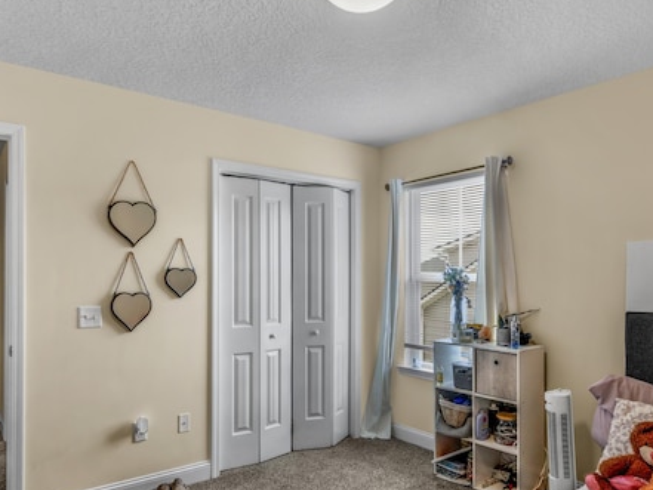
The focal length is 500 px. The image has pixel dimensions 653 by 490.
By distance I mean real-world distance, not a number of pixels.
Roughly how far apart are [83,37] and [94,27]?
135mm

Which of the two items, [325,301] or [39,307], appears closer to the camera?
[39,307]

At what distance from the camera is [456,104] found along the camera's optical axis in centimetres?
333

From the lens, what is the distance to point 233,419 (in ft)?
11.4

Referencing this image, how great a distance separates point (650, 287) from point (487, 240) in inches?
38.8

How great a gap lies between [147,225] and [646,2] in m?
2.73

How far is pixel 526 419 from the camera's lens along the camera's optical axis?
298 cm

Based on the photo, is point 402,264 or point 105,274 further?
point 402,264

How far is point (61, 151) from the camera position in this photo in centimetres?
281

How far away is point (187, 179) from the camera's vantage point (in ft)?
10.8

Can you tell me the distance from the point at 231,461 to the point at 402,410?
1.46 meters

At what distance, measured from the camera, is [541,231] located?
326 centimetres

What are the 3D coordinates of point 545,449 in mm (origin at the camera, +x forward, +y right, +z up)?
(3073, 1359, -1272)

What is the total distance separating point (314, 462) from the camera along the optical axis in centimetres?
353

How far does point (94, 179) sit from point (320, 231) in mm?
1727

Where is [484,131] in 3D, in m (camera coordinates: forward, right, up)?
(3.58, 1.11, 0.80)

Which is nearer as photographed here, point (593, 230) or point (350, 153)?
point (593, 230)

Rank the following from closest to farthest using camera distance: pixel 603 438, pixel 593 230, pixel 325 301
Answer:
pixel 603 438 < pixel 593 230 < pixel 325 301

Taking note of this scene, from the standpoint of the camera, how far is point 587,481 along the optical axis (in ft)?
7.05

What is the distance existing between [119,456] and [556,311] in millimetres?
2833

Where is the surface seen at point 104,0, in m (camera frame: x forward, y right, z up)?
(2.09, -0.92, 1.01)

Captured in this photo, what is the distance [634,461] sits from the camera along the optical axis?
211 centimetres

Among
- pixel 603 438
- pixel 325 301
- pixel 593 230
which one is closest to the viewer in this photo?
pixel 603 438
